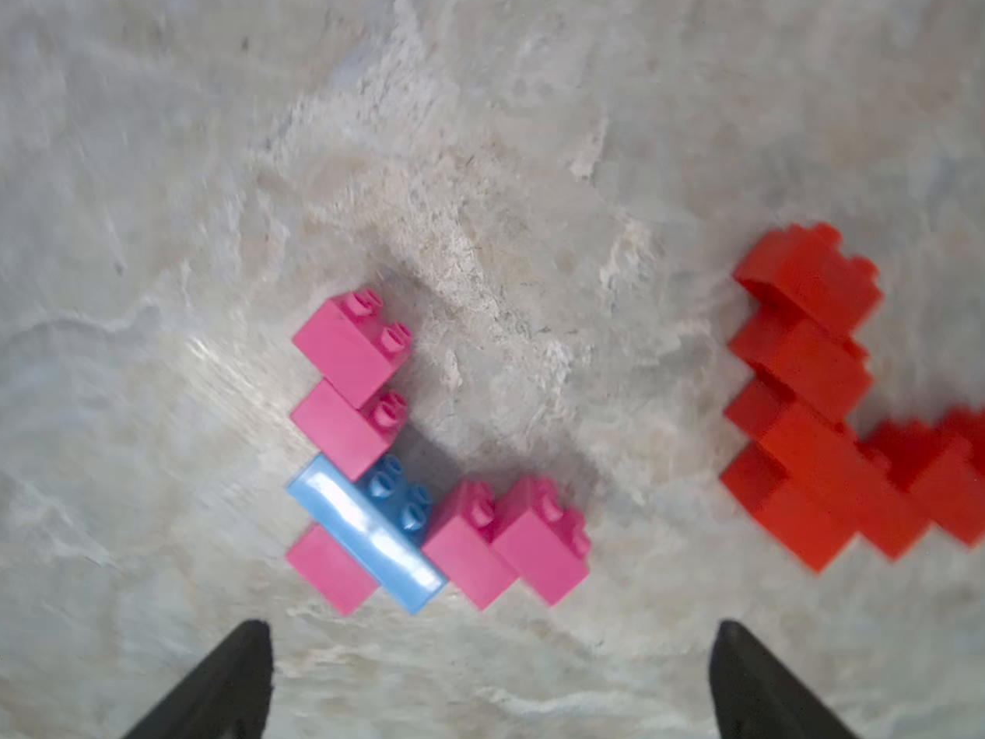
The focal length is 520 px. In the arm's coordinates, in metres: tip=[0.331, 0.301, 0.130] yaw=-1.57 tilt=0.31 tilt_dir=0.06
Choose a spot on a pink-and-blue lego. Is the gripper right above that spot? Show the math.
Pink-and-blue lego: at (376, 521)
Spot straight below the gripper: (509, 438)
Offset right in the picture ≈ -0.046 m
Offset up in the picture ≈ -0.020 m
Picture right, in the arm's axes = (cos(yaw), sin(yaw)) = (cos(-1.57), sin(-1.57)) = (0.001, -1.000)
Picture up, in the arm's axes = (-sin(yaw), cos(yaw)) = (1.000, 0.001)
Move = offset right · picture right + offset up · picture up = -0.046 · (0.001, -1.000) + (-0.020) · (1.000, 0.001) = (-0.020, 0.046) m
Goal = tip + move = (0.331, 0.301) + (-0.020, 0.046) = (0.311, 0.347) m
Distance to move = √((-0.020)² + 0.046²) = 0.050 m
Lined up (within 0.02 m)? 0.050 ≥ 0.02, so no
